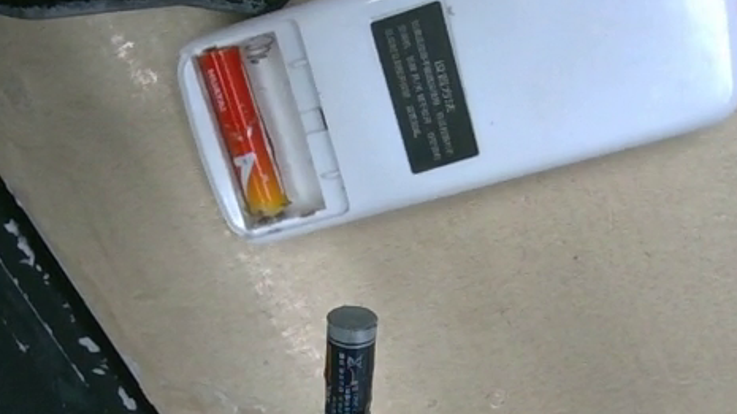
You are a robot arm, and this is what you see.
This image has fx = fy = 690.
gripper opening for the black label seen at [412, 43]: 0.6in
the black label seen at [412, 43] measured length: 1.4in
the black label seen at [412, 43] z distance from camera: 6.4in
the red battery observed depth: 6.7in
